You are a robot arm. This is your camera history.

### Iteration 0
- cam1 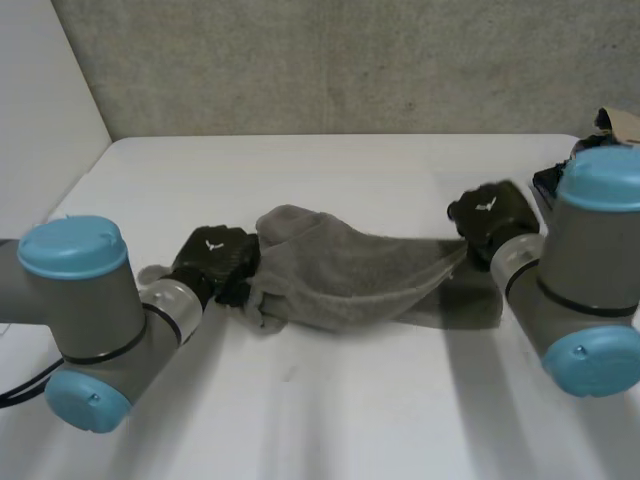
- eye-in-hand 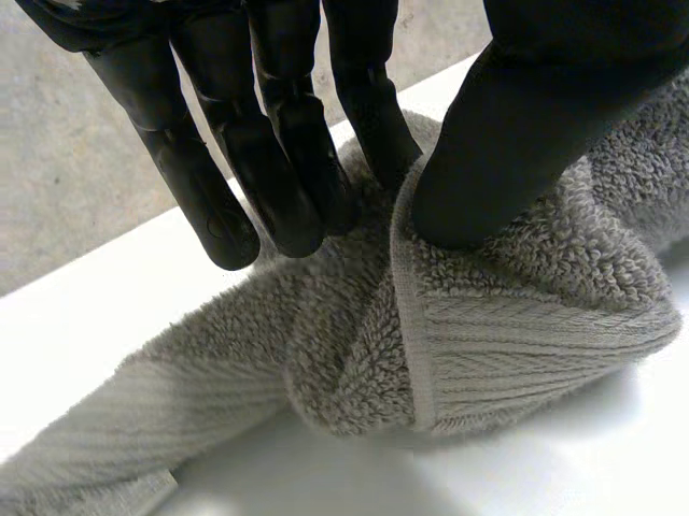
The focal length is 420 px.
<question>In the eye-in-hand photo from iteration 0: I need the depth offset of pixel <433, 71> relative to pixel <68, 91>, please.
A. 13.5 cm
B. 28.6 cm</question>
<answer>B</answer>

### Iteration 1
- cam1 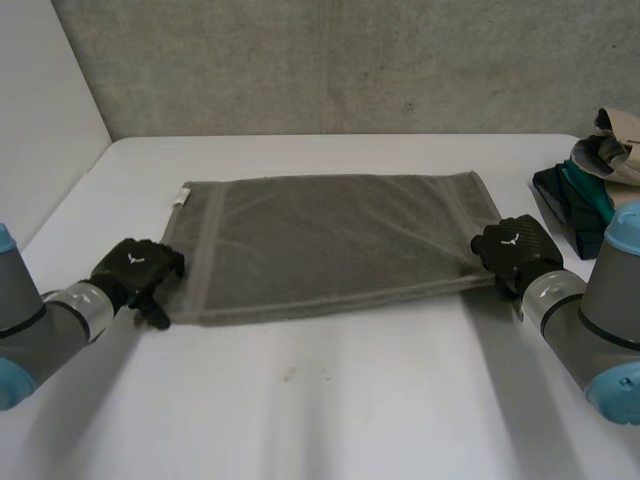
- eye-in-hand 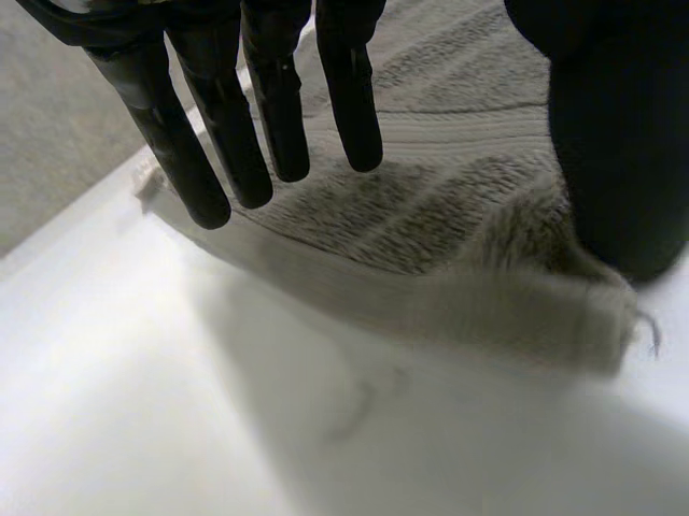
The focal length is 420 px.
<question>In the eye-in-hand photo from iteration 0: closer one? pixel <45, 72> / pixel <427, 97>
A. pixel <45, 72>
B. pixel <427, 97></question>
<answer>A</answer>
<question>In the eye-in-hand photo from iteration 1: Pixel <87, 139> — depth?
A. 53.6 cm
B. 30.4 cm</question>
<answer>A</answer>
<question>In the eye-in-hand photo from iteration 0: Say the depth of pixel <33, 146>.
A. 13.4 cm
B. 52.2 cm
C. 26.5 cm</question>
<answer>B</answer>
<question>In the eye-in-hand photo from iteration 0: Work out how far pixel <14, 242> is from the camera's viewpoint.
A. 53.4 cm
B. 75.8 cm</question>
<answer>A</answer>
